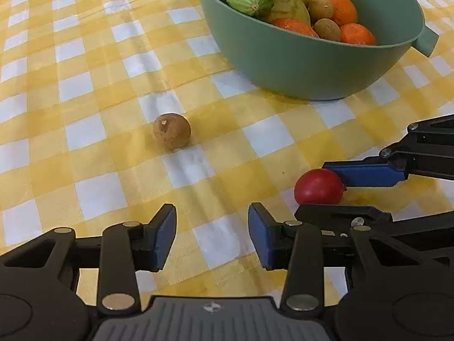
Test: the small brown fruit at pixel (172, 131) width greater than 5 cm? no
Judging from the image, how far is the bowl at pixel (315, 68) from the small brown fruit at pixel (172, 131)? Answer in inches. 4 in
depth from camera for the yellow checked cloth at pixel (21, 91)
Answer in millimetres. 249 mm
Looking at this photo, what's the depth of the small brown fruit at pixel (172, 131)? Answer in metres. 0.20 m
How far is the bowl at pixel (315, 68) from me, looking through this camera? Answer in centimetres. 19 cm
